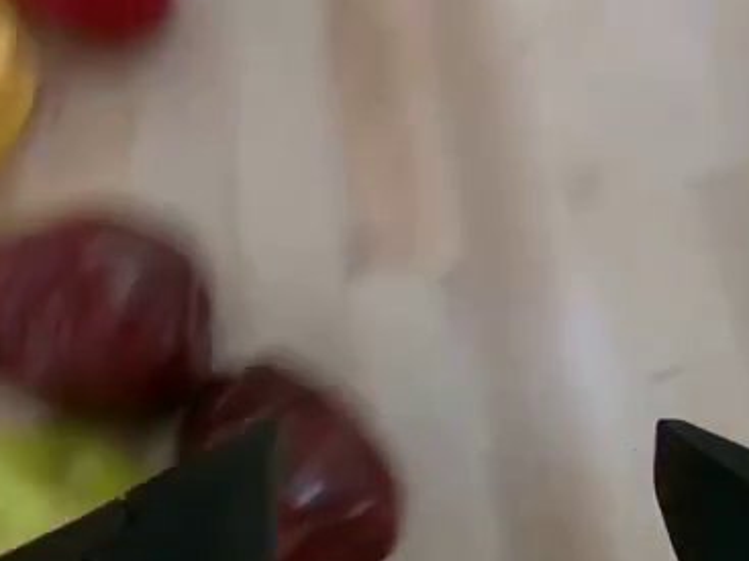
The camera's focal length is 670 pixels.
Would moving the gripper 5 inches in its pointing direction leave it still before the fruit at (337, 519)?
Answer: No.
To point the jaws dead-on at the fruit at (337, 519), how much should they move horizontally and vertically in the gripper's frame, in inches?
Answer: left by 1.2, then down by 2.3
